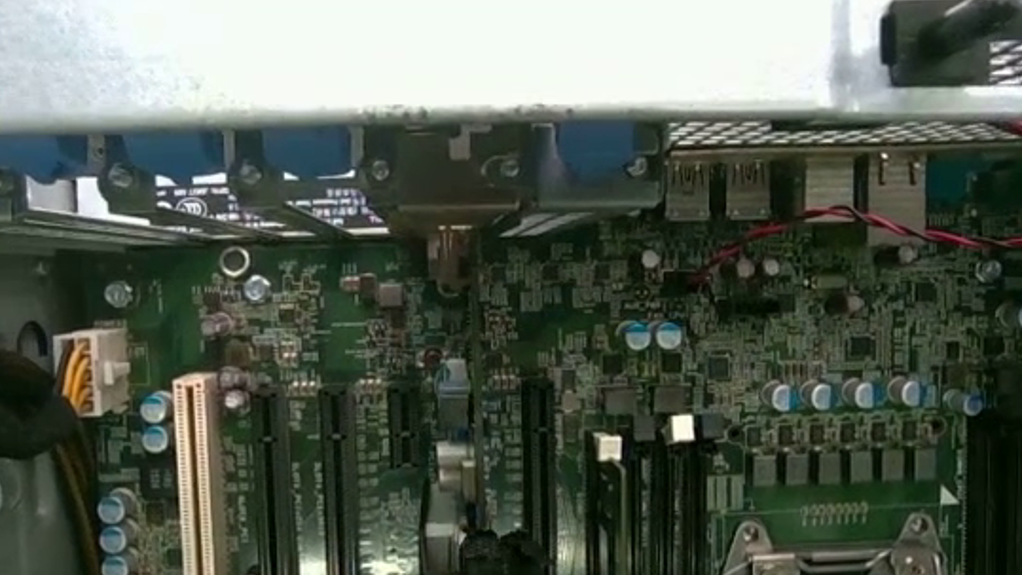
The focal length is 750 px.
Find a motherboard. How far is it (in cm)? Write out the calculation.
Pixel: (721, 410)
Opposite edges: (97, 433), (967, 433)
Apparent span = 967 - 97 = 870 px
Physical span: about 27.5 cm
Distance = focal length * physical span / apparent span = 750 * 27.5 / 870 = 23.7 cm
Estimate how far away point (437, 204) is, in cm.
11.9
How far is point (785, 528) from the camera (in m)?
0.237
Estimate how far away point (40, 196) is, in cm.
12.2
